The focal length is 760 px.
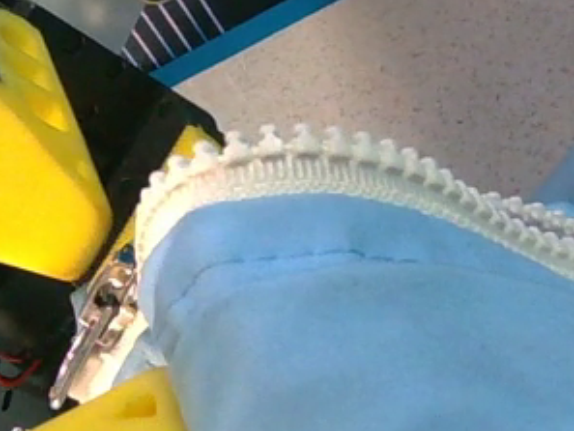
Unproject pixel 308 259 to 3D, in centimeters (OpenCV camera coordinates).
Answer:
(0.2, 0.4, 6.8)

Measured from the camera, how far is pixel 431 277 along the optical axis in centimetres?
7.2

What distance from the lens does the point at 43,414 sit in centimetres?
44.0

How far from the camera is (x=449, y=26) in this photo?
1.727ft

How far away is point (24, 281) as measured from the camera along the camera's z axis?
0.438 m

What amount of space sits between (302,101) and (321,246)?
487mm

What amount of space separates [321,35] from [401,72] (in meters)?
0.106

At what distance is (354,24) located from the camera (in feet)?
1.928

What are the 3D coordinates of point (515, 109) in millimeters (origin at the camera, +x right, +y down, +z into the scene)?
(128, -61, 441)

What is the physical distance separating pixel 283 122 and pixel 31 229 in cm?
41.8

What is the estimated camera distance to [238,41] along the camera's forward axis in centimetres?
68.5

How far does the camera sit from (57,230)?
13.1 cm

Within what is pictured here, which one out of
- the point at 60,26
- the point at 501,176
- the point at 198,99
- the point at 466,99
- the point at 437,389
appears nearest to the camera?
the point at 437,389

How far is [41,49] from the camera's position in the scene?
0.160m

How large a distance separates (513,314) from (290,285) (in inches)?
0.86

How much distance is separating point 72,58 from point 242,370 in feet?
0.496

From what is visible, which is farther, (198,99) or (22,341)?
(198,99)

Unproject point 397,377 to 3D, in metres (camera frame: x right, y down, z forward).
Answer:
(0.009, 0.013, 0.064)

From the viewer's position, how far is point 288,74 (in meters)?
0.583

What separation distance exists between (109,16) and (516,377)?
170mm

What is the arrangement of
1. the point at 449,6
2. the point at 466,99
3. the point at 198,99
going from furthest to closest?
the point at 198,99 > the point at 449,6 > the point at 466,99

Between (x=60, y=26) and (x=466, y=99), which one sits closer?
(x=60, y=26)

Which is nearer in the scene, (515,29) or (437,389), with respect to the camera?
(437,389)
